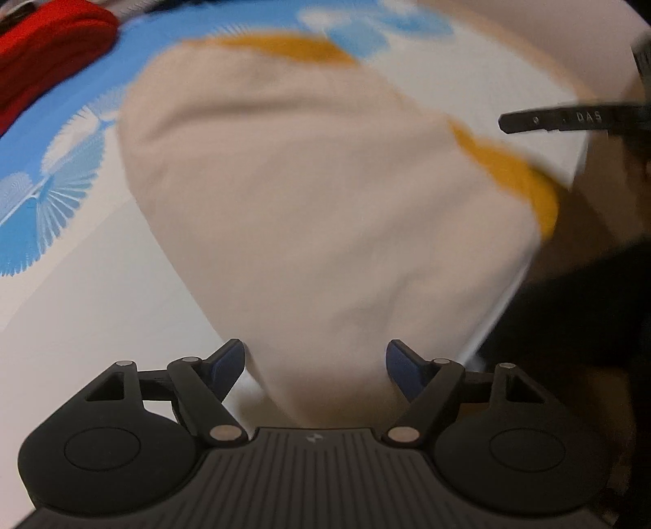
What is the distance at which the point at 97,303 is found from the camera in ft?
0.711

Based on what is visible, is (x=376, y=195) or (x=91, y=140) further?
(x=91, y=140)

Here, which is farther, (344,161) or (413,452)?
(344,161)

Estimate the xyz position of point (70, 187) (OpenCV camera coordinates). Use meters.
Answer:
(-0.340, -0.112, 0.296)

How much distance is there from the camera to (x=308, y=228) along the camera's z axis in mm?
178

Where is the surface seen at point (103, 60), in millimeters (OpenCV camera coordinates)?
(-552, -533, 477)

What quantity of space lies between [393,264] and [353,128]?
0.112m

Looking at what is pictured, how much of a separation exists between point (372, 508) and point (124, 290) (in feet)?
0.838

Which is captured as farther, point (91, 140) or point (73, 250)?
point (91, 140)

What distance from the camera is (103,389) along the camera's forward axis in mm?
76

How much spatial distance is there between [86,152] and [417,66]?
1.820ft

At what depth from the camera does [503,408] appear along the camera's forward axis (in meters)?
0.065

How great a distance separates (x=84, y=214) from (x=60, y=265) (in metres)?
0.072

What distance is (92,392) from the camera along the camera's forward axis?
72mm

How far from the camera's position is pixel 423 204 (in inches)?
7.60

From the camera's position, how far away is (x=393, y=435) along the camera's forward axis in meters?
0.062

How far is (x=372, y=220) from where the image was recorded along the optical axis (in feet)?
0.606

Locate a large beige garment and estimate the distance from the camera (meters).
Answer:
[305, 183], 0.188 meters
